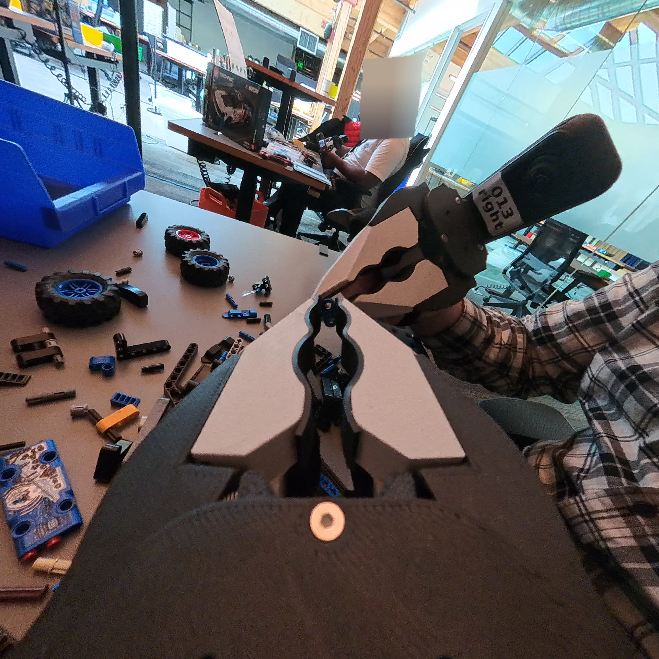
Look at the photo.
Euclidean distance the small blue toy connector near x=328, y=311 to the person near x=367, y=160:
192 cm
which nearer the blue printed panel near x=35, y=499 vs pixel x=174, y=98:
The blue printed panel near x=35, y=499
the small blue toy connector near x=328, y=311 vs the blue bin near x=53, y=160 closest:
The small blue toy connector
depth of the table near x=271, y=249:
49 cm
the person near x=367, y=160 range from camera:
173 cm
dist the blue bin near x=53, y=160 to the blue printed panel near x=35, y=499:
48 cm
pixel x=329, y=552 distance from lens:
5 cm
